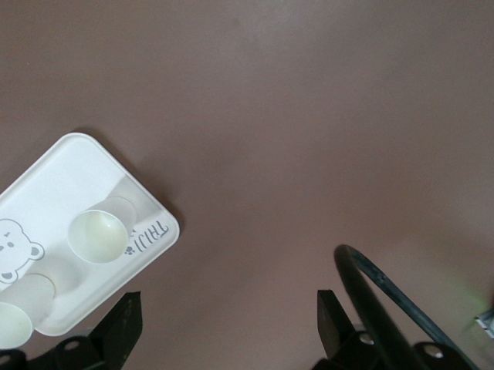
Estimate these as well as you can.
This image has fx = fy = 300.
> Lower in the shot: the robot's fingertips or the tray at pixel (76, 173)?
the robot's fingertips
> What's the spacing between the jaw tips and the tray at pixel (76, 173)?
about 362 mm
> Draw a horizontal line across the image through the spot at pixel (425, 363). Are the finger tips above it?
yes
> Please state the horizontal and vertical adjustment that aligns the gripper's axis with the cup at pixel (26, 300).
284 mm left, 119 mm down
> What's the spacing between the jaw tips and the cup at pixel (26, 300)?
about 380 mm
